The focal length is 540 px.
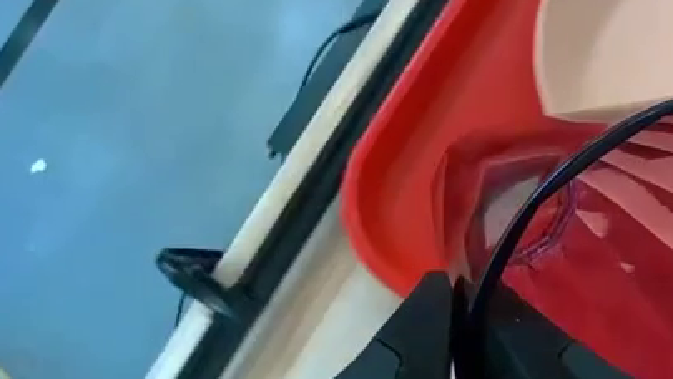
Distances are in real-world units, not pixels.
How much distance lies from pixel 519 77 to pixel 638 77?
0.243 feet

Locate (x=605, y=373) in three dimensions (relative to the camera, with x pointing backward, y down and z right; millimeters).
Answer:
(-61, 22, 33)

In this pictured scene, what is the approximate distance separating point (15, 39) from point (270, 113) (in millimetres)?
815

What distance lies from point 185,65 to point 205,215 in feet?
1.306

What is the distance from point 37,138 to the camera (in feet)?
5.137

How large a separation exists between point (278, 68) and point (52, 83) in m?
0.655

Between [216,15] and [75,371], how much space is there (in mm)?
959

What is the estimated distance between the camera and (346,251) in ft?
1.181

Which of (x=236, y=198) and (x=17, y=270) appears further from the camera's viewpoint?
(x=17, y=270)

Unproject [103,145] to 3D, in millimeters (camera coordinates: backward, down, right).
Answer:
(-1496, -113, -596)

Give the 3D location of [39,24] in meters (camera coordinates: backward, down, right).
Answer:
(-1.628, -0.458, -0.816)

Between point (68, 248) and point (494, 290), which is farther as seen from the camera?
point (68, 248)

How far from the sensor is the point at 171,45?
148.3cm

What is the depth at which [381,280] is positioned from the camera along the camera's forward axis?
13.06 inches

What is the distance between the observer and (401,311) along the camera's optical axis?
0.083 metres

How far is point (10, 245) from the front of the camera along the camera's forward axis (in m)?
1.533

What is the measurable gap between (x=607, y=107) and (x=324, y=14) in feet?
3.717

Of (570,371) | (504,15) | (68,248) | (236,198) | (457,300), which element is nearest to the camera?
(570,371)

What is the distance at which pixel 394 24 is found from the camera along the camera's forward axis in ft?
1.189

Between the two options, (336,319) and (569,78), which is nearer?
(569,78)

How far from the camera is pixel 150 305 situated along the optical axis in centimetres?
137.6

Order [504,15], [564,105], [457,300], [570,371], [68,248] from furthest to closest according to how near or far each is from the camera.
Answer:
[68,248] > [504,15] > [564,105] > [457,300] > [570,371]

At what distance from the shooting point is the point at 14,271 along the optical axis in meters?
1.515
